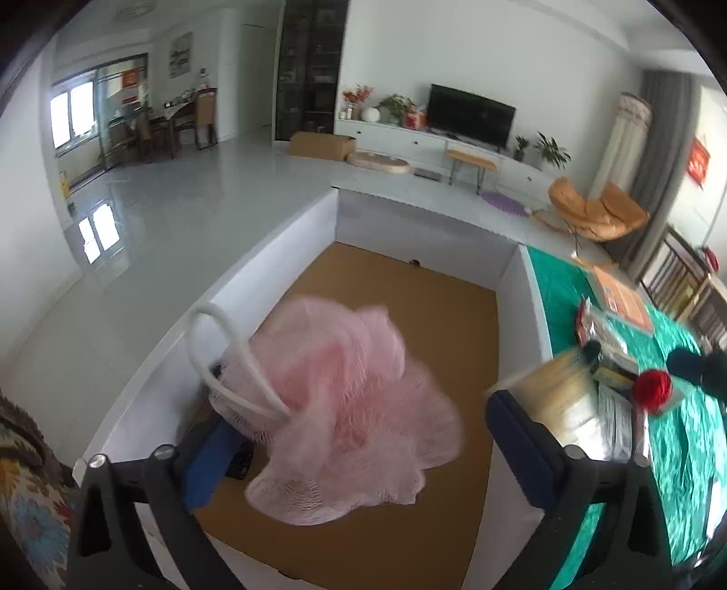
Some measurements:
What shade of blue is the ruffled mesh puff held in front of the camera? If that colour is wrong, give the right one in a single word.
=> Pink
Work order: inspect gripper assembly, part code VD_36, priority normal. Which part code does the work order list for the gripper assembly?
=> The work order lists part code VD_36 for the gripper assembly.
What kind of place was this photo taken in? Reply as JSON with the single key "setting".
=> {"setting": "inside a home, in an open living area"}
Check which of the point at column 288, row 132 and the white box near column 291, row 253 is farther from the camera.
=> the point at column 288, row 132
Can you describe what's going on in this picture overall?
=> A robot or hand-held gripper with dark jaws is over a big open container, with a ruffled mesh puff on a white loop in front of it. To the right, assorted items lie on a green cloth. Behind are a television on a long low cabinet, some plants, a lounge chair and a dining area.
